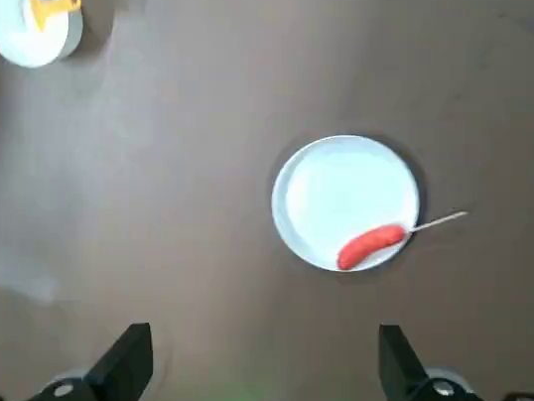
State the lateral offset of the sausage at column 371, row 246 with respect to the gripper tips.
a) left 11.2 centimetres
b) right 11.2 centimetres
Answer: b
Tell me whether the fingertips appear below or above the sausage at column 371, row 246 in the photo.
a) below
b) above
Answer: a
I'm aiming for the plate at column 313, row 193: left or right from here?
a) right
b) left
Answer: a
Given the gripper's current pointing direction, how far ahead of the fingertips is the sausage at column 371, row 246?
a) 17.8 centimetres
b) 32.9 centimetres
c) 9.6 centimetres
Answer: b
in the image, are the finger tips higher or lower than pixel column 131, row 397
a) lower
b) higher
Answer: b
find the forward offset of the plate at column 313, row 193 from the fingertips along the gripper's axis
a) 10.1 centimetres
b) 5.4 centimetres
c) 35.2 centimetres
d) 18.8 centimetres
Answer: c
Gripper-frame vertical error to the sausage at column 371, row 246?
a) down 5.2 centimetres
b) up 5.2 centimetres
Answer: a
